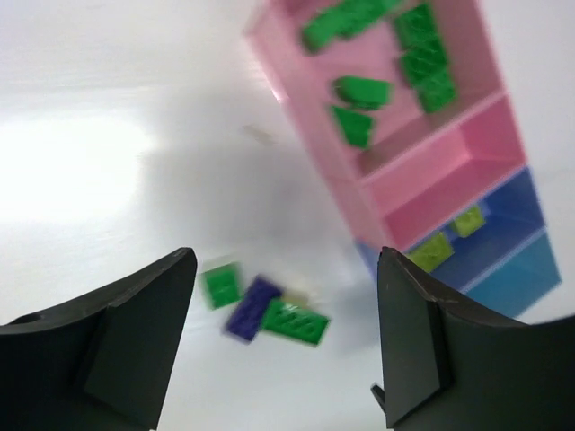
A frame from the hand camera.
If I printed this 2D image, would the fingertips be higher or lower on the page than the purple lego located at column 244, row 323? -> Higher
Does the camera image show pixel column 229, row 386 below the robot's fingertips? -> Yes
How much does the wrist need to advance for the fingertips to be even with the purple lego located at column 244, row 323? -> 5.5 cm
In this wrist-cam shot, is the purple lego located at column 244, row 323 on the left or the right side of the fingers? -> Left
